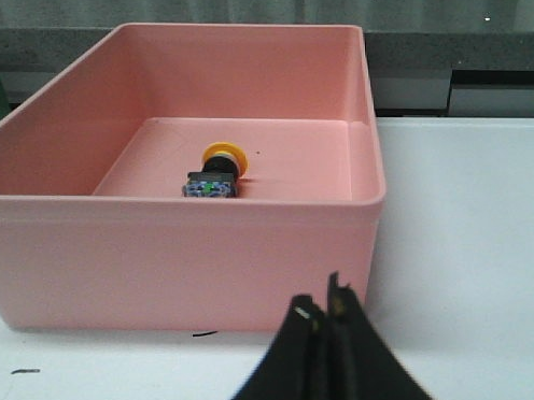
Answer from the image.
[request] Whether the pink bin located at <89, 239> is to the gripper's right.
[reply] no
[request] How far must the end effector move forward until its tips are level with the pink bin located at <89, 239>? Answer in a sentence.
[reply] To be level with the pink bin located at <89, 239>, the gripper must still advance 6.1in.
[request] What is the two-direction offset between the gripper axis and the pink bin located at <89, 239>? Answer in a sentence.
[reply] The alignment correction needed for the pink bin located at <89, 239> in the tool frame is 4.8in left and 2.1in down.
